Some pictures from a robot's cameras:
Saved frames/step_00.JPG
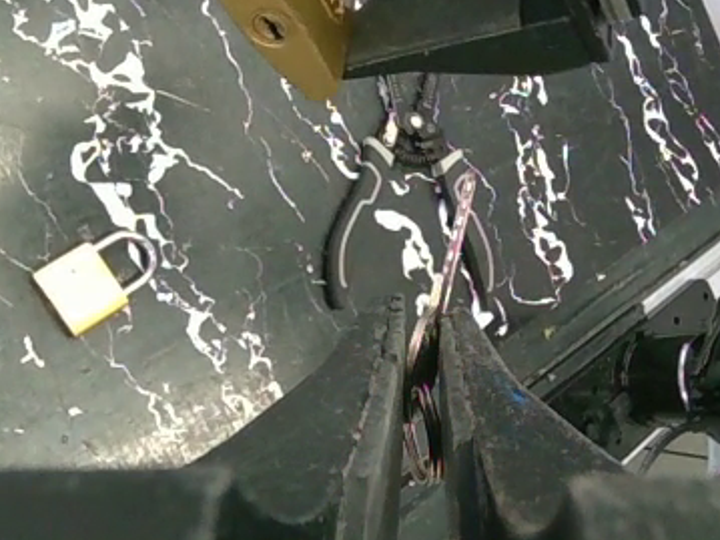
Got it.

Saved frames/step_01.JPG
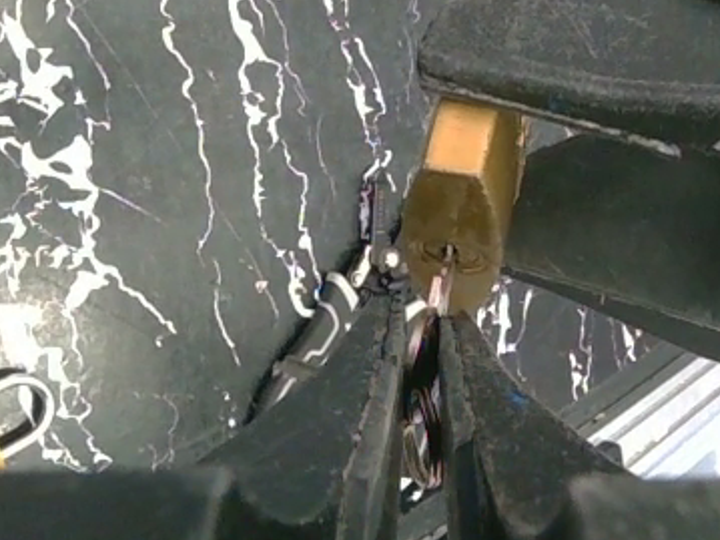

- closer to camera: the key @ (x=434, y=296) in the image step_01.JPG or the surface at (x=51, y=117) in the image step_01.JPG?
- the key @ (x=434, y=296) in the image step_01.JPG
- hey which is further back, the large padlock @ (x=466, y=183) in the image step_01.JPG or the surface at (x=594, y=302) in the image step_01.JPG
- the surface at (x=594, y=302) in the image step_01.JPG
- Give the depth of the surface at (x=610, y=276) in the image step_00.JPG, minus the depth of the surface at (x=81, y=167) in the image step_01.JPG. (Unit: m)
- 0.260 m
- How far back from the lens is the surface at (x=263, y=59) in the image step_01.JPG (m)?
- 0.408 m
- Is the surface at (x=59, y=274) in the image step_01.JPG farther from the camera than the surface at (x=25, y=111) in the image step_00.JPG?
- nope
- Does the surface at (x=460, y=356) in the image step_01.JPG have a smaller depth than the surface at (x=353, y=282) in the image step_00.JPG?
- yep
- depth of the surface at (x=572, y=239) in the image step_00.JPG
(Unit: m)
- 0.606 m
